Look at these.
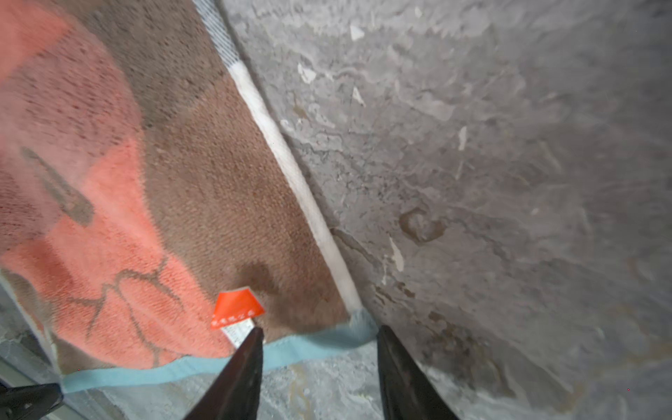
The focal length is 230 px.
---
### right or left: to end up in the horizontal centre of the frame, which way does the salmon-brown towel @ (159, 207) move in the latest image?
right

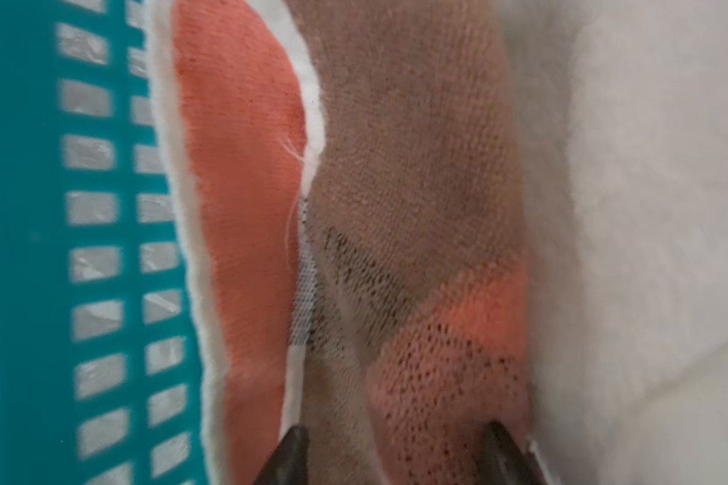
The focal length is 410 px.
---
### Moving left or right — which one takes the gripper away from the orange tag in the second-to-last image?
right

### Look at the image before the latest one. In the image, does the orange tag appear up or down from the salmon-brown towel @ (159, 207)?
down

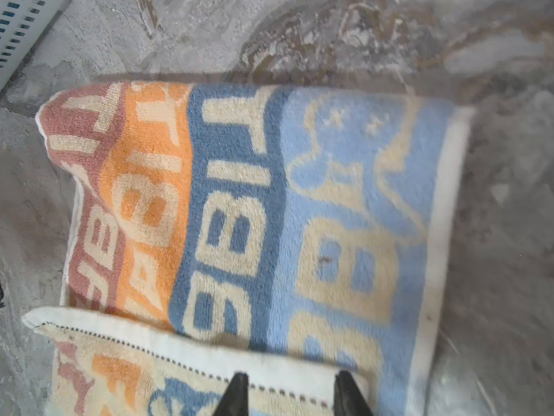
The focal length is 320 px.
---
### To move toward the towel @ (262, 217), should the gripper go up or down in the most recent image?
up

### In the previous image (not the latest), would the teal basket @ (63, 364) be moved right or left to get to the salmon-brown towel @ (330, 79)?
right

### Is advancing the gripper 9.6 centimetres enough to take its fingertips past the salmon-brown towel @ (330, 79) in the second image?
yes

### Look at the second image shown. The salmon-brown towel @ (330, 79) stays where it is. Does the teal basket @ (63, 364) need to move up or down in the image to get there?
up

